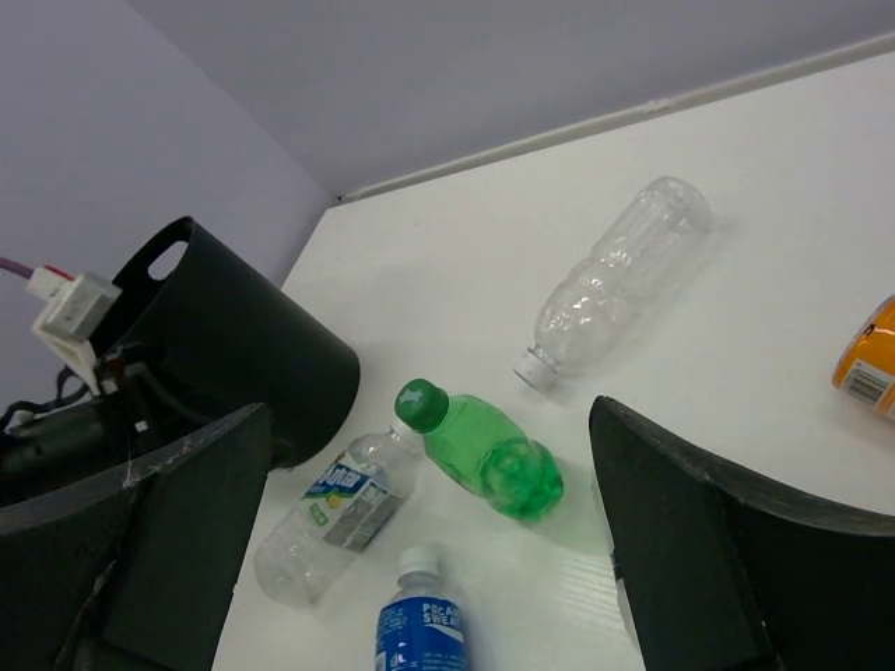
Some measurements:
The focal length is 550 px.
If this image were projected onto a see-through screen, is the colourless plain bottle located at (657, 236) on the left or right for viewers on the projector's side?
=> right
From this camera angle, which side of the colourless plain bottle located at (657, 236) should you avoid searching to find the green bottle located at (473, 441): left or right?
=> right
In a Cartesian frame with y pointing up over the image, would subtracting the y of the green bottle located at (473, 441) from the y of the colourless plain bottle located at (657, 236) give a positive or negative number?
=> positive
